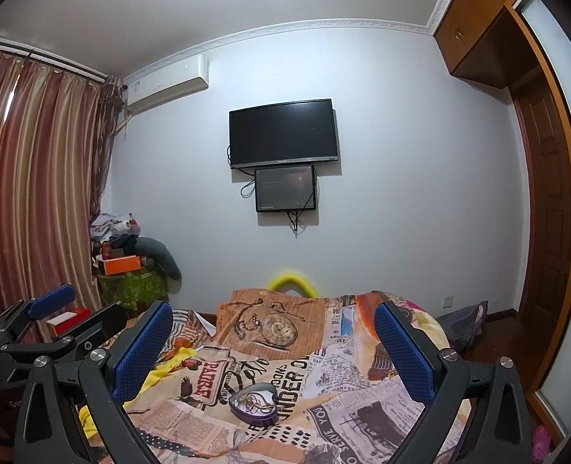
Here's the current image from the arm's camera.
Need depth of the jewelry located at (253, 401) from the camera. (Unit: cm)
38 cm
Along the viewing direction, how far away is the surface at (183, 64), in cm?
149 cm
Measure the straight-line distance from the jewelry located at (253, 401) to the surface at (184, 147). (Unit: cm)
182 cm
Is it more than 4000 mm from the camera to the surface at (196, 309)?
no
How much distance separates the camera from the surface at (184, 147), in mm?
1704 mm
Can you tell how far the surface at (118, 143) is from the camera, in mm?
1830 mm
